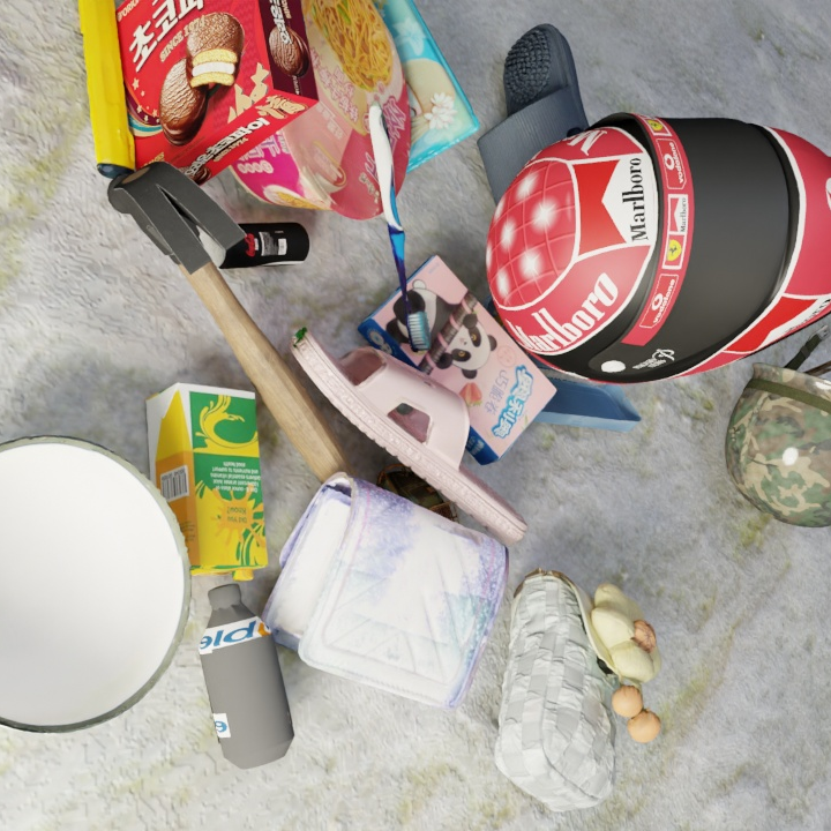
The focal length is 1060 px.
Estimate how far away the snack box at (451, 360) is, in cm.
85.7
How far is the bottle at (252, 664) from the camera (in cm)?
65.8
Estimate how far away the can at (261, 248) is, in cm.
76.3
